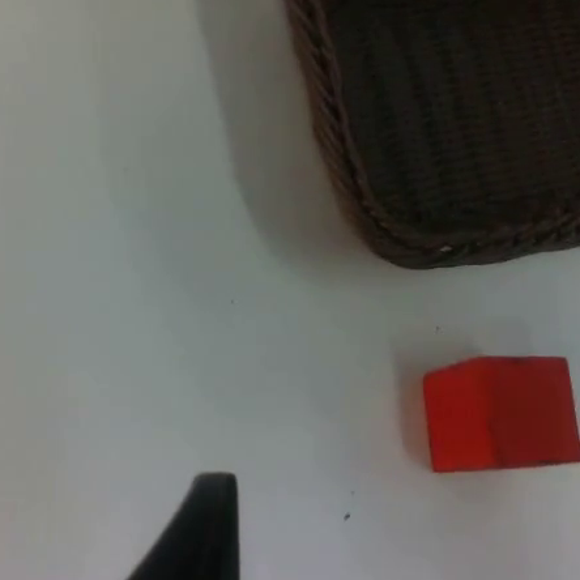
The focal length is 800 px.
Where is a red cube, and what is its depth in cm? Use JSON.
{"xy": [503, 414], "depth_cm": 35.1}
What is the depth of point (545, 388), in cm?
36.2
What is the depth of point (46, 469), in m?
0.326
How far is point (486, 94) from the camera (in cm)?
44.2
